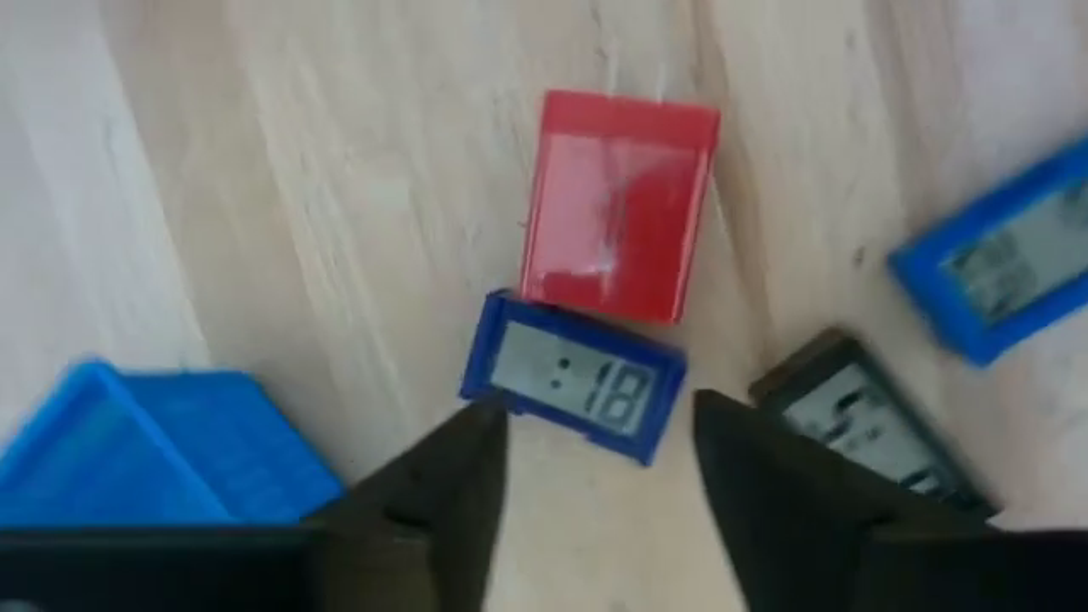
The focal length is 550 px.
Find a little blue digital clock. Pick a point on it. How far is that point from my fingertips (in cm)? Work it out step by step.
Where the fingertips would meet: pixel (599, 408), depth ~ 11.0 cm
Little blue digital clock: pixel (583, 374), depth ~ 16.5 cm
Ahead = object depth - fingertip depth = 16.5 - 11.0 = 5.5 cm
Right of the fingertips ~ 0.1 cm
Down from the fingertips ~ 0.0 cm
Distance = sqrt(ahead**2 + right**2 + down**2) = sqrt(5.5**2 + 0.1**2 + 0.0**2) = 5.5 cm
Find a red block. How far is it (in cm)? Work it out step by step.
Pixel: (624, 153)
Edge pixels: (604, 314), (633, 100)
Apparent span = sqrt((633 - 604)**2 + (314 - 100)**2) = 216 px
Real span ~ 5.5 cm
Depth = focal length * real span / apparent span = 550 * 5.5 / 216 = 14.0 cm
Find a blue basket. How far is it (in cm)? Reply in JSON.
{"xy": [198, 459], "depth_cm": 14.6}
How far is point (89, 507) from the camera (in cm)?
19.8
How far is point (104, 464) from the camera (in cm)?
18.5
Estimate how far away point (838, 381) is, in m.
0.152
